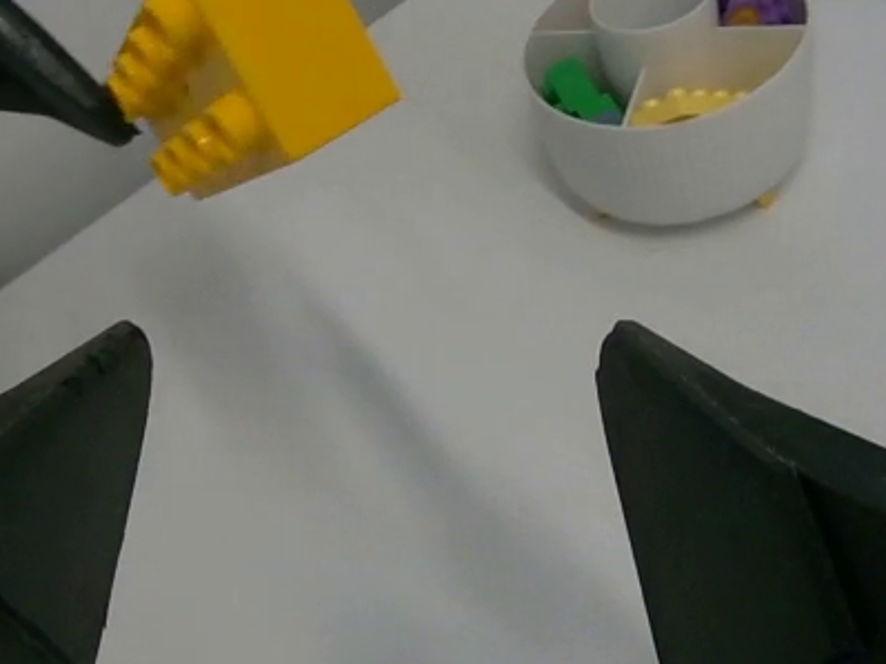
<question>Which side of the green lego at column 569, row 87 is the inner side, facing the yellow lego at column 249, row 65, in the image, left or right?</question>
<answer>left</answer>
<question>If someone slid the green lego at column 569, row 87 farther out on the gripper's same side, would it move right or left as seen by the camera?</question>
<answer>right</answer>
